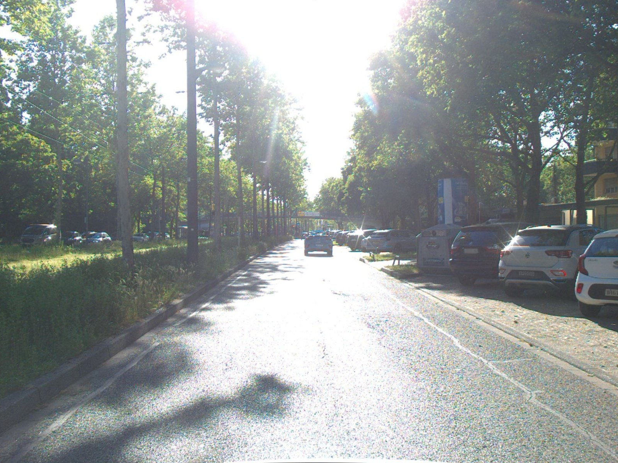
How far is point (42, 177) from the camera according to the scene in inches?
2096

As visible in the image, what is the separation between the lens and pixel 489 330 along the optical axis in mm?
10077

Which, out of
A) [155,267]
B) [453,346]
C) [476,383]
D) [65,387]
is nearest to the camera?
[65,387]

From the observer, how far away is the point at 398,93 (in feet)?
113

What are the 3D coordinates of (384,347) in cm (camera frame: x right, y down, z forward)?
(102, 150, 841)

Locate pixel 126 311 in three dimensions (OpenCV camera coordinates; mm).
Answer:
(-2645, 1104, 9079)

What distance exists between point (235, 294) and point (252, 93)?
24056 mm

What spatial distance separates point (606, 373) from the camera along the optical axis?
6.93 m

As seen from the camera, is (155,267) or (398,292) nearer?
(155,267)

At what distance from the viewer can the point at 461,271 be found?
54.5 ft

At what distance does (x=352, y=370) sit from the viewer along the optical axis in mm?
6973

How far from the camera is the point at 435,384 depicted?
650cm

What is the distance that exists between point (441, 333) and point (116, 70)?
7630 millimetres

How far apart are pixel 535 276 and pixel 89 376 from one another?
31.4 feet

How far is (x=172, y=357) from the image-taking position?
7.75 metres

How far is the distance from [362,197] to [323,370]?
70654 mm

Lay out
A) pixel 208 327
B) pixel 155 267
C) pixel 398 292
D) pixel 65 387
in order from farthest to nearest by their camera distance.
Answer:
pixel 398 292
pixel 155 267
pixel 208 327
pixel 65 387

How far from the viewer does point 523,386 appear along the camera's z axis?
626 cm

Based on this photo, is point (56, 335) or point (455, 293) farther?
point (455, 293)

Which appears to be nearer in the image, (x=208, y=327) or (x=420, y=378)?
(x=420, y=378)

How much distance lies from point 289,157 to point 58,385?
56.0 metres

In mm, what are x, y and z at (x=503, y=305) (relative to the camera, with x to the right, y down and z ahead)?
(4014, 1447, 12855)

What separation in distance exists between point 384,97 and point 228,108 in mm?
10170
